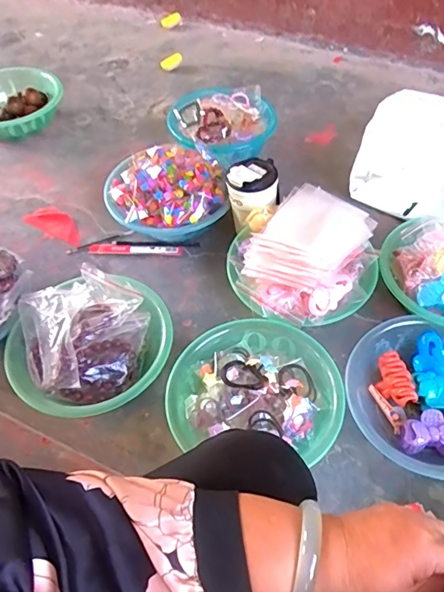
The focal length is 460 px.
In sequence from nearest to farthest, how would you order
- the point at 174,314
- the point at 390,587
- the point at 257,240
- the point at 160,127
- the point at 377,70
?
the point at 390,587 < the point at 257,240 < the point at 174,314 < the point at 160,127 < the point at 377,70

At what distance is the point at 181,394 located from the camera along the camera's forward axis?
0.65m

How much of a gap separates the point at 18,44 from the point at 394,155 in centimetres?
117.0

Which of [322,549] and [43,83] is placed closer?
[322,549]

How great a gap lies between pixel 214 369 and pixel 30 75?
0.92 m

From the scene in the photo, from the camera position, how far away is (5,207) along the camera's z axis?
39.67 inches

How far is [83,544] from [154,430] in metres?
0.39

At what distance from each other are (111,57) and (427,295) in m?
1.15

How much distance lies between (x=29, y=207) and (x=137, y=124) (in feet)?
1.11

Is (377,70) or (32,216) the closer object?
(32,216)

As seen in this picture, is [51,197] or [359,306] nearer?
[359,306]

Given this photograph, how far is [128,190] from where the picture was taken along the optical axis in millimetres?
868

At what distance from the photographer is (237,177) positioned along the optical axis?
30.56 inches

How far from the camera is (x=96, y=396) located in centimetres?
68.6

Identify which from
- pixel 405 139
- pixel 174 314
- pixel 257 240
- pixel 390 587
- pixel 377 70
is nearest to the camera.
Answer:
pixel 390 587

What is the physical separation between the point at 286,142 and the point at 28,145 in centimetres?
59.7

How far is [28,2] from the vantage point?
68.71 inches

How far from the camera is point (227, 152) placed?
38.11 inches

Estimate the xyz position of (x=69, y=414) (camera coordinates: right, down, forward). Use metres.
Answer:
(-0.207, 0.162, 0.633)

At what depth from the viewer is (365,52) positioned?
1.29 metres

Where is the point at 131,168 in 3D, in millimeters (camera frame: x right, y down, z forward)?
(-163, -231, 888)

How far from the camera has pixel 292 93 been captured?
3.923 ft

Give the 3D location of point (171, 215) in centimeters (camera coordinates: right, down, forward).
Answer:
(-8.7, -13.8, 83.4)
